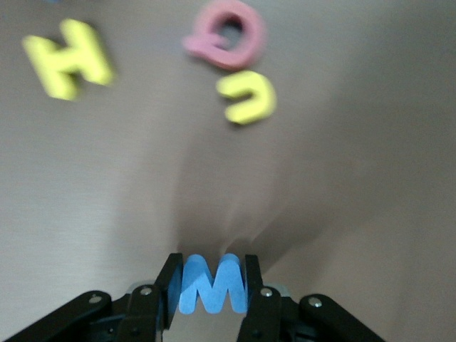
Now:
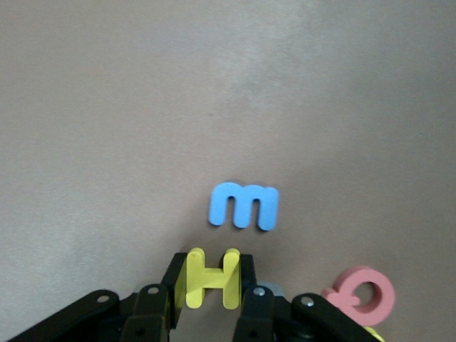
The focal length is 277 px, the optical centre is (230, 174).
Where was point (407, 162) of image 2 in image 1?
out of view
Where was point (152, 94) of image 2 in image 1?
out of view
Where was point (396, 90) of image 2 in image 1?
out of view
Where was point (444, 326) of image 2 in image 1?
[330, 50]
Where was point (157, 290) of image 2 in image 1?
on the gripper
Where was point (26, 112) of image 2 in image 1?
out of view
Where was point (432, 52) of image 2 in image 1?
out of view
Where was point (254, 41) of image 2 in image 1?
out of view
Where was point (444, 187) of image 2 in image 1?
out of view
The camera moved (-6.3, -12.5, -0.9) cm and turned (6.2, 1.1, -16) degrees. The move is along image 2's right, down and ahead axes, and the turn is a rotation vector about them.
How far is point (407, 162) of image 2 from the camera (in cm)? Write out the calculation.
Same point in image 1: out of view, so can't triangulate
Depth ~ 16.1 cm
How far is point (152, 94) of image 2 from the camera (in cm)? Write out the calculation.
Same point in image 1: out of view, so can't triangulate
Depth ~ 15.4 cm
